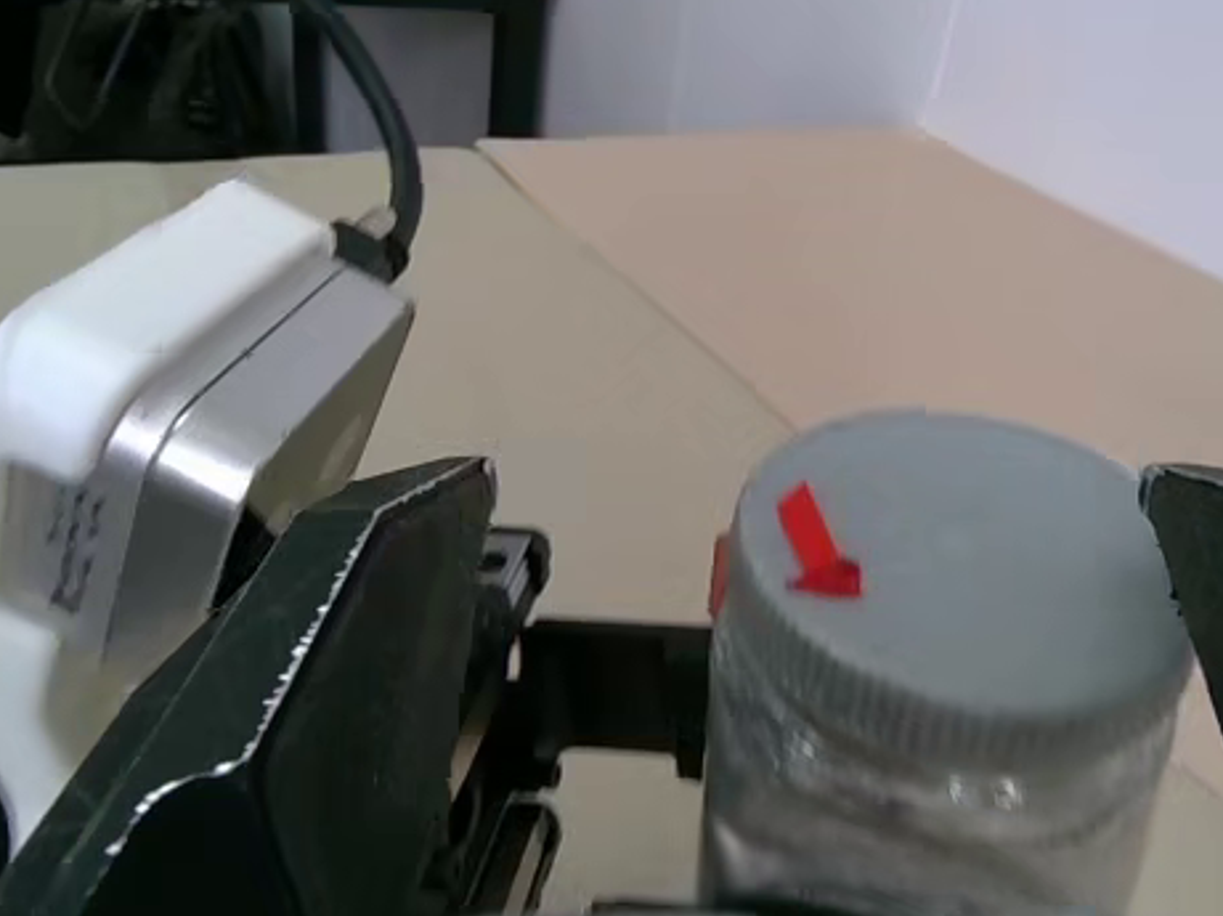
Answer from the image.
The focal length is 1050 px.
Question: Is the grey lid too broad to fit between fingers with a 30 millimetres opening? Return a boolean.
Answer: True

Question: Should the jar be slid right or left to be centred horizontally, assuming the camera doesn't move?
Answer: left

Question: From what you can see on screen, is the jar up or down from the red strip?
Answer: down

